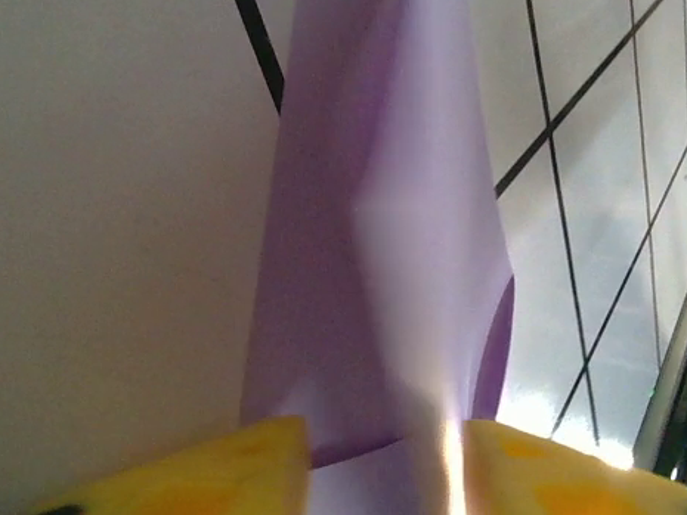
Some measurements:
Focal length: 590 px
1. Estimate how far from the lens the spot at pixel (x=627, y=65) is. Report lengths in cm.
Its depth is about 23.5 cm.
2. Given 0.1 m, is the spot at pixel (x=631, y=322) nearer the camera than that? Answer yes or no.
no
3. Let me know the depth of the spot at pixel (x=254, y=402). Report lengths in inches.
Maybe 3.9 in.
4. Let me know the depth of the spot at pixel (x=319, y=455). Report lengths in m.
0.112 m, roughly.
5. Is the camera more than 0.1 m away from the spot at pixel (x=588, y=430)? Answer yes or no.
yes
